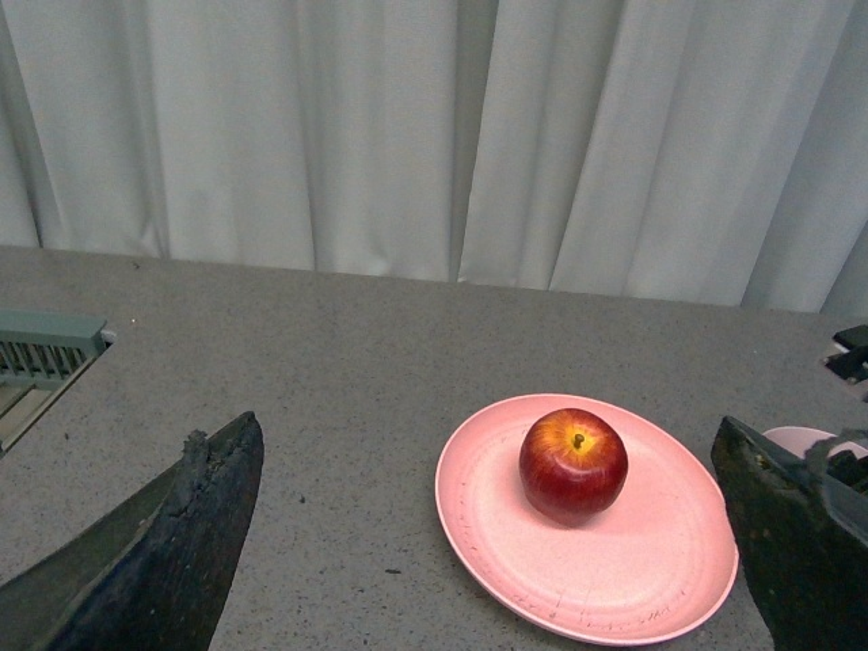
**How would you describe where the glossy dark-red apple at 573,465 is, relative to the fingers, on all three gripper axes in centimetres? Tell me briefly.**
Should be 8.9 cm right, 20.4 cm down and 20.4 cm forward.

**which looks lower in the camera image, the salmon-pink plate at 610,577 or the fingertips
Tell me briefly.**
The salmon-pink plate at 610,577 is lower in the camera image.

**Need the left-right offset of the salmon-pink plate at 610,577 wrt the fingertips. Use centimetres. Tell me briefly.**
11.5 cm right or so.

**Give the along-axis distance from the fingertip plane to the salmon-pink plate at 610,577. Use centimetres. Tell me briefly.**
The salmon-pink plate at 610,577: 16.4 cm.

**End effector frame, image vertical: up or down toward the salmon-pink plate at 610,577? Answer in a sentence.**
Camera frame says down.

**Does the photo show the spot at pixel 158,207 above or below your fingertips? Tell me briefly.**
The spot at pixel 158,207 appears above the fingertips in the photo.

